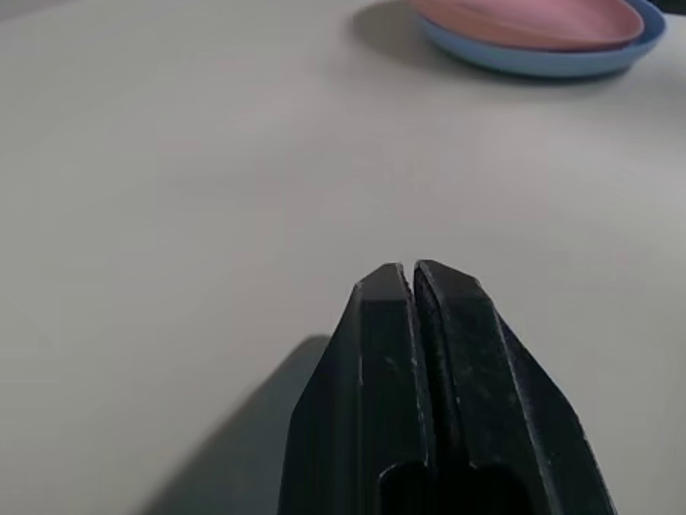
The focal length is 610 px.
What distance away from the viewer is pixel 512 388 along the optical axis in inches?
2.58

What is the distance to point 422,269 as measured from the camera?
8.4 centimetres

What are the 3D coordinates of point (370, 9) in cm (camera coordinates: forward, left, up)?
(49.3, -2.3, 20.6)

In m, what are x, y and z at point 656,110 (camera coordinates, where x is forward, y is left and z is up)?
(0.370, -0.196, 0.092)

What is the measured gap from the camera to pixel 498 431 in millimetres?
61

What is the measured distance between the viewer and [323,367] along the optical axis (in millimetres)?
73

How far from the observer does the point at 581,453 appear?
61 millimetres

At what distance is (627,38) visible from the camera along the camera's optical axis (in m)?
0.401

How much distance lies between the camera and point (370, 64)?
16.09 inches

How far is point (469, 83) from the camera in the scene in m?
0.389

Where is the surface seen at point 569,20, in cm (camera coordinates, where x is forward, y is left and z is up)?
(47.8, -18.3, 19.2)

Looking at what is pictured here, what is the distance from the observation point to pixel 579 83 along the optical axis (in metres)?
0.395
